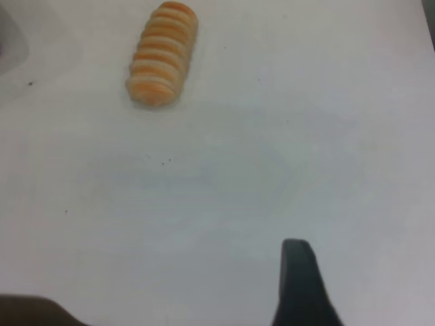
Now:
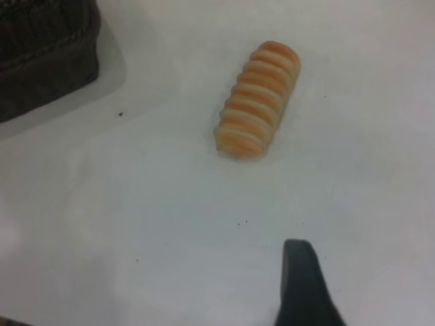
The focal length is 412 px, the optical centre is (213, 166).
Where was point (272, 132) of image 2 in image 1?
[181, 77]
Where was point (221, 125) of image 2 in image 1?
[132, 75]
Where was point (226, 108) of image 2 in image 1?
[135, 60]
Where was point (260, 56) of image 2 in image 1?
[160, 12]
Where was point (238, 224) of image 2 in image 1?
[162, 164]
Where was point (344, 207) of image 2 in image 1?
[255, 136]
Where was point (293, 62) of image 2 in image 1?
[190, 16]
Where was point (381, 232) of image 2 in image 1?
[289, 151]
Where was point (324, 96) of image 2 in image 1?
[223, 48]
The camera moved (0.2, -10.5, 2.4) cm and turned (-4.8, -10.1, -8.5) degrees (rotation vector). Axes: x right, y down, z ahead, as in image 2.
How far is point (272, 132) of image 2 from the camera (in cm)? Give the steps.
Same point in image 1: (181, 77)
Lens distortion: small
Without the rotation = (181, 77) rotated by (4.8, 10.1, 8.5) degrees = (270, 41)
Parallax in y = 41 − 132 = -91 px
Pixels from centre = 41 − 166 = -125 px
Depth = (focal length × move down − pixels from centre × move ahead) / parallax = (412 × (-10.5) − (-125) × 2.4) / (-91) = (-4326 − (-300)) / (-91) = -4026 / (-91) = 44.2 cm
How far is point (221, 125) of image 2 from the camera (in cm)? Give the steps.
Same point in image 1: (132, 75)
Lens distortion: small
Without the rotation = (132, 75) rotated by (4.8, 10.1, 8.5) degrees = (221, 34)
Parallax in y = 34 − 125 = -91 px
Pixels from centre = 34 − 166 = -132 px
Depth = (focal length × move down − pixels from centre × move ahead) / parallax = (412 × (-10.5) − (-132) × 2.4) / (-91) = (-4326 − (-316.8)) / (-91) = -4009.2 / (-91) = 44.1 cm
